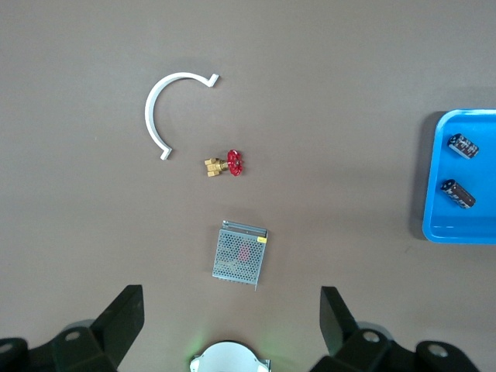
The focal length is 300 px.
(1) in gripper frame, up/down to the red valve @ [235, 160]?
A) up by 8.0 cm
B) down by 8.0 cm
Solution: A
